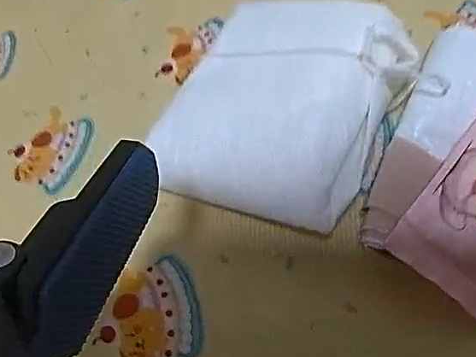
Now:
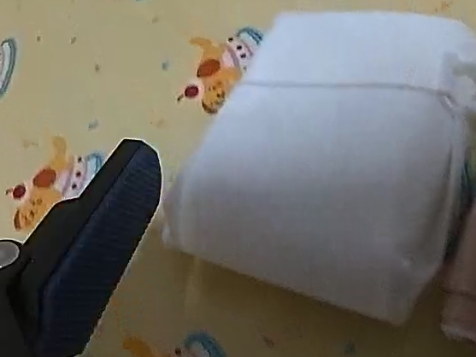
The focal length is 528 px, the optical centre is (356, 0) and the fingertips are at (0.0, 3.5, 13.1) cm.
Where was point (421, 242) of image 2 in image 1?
[344, 171]
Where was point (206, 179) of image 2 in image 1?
[174, 132]
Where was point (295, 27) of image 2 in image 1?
[250, 12]
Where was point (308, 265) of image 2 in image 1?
[253, 190]
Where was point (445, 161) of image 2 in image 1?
[365, 109]
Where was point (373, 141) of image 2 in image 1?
[307, 94]
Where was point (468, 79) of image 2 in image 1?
[385, 47]
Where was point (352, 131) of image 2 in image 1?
[290, 87]
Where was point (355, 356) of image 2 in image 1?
[293, 269]
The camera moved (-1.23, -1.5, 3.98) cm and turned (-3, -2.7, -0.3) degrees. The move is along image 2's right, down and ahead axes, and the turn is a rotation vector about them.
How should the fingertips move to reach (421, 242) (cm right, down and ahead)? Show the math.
Match in image 1: (344, 171)
Lens distortion: too large to triangulate
Depth by eye ~ 11.4 cm
Right of the camera ~ 1.5 cm
Down from the camera ~ 5.7 cm
Offset = (right, down, depth) - fingertips = (1.5, 5.7, 11.4) - (0.0, 3.5, 13.1) = (1.5, 2.2, -1.7) cm
Is that point where the fingertips would close? maybe
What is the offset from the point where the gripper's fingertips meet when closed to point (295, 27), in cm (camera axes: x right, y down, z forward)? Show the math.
Match in image 1: (250, 12)
Lens distortion: small
Without the rotation = (250, 12) rotated by (3, 2.7, 0.3) degrees = (276, -16)
Parallax in y = -16 - 27 = -43 px
Pixels from centre = -16 - 0 = -16 px
Depth = (focal length * move down - pixels from centre * move ahead) / parallax = (528 * (-1.5) - (-16) * 3.98) / (-43) = (-792 - (-63.68)) / (-43) = -728.32 / (-43) = 16.9 cm
Right of the camera = (x - centre x) * depth / focal length = (295 - 356) * 16.9 / 528 = -2.0 cm
Down from the camera = (y - centre y) * depth / focal length = (27 - 0) * 16.9 / 528 = 0.9 cm
Offset = (right, down, depth) - fingertips = (-2.0, 0.9, 16.9) - (0.0, 3.5, 13.1) = (-2.0, -2.6, 3.8) cm
Is that point where the fingertips would close? no
